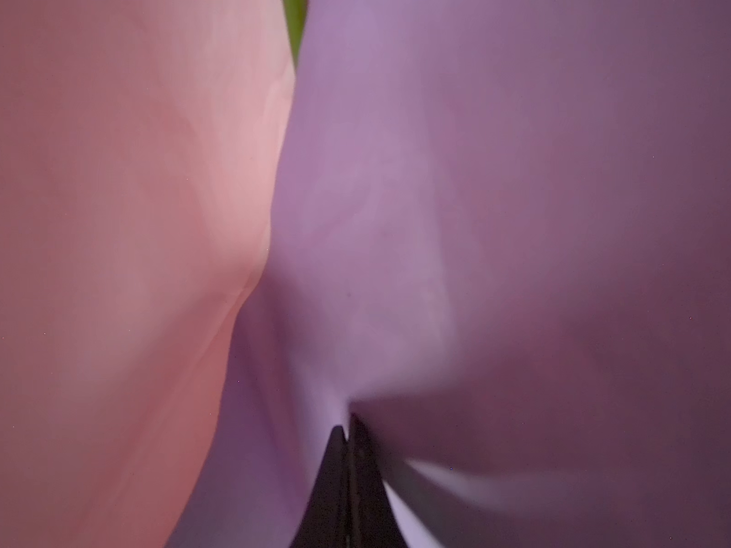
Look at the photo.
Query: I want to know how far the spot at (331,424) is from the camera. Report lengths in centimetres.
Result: Around 10.8 centimetres.
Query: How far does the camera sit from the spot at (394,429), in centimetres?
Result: Around 9.0 centimetres.
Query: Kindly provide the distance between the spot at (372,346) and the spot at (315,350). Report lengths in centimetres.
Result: Around 2.4 centimetres.
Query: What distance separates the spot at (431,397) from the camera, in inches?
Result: Around 3.2 inches.
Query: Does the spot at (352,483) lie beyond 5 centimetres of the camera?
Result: Yes.
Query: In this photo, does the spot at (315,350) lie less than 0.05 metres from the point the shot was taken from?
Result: No.
